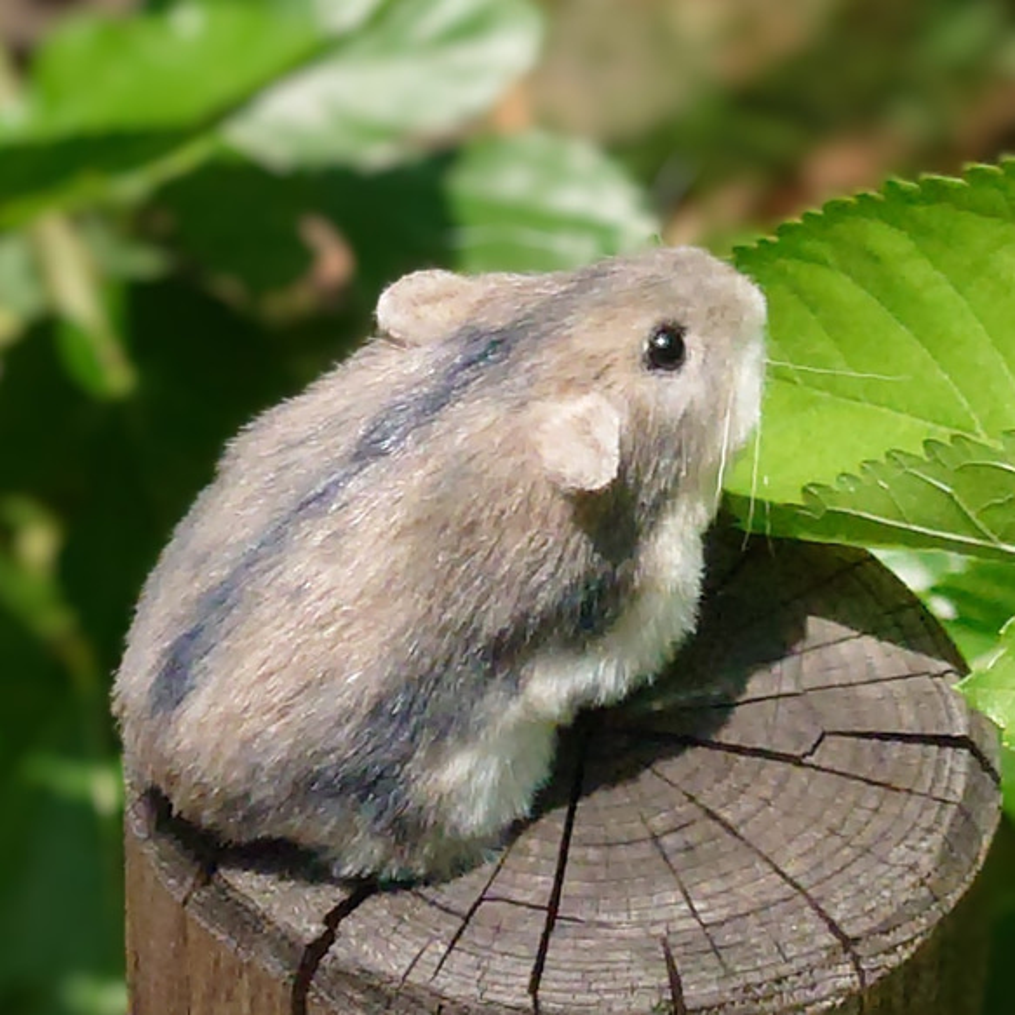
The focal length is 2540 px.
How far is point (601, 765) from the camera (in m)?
0.265
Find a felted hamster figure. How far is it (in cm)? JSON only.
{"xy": [444, 561], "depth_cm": 25.3}
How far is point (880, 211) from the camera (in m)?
0.267
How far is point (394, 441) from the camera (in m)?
0.257
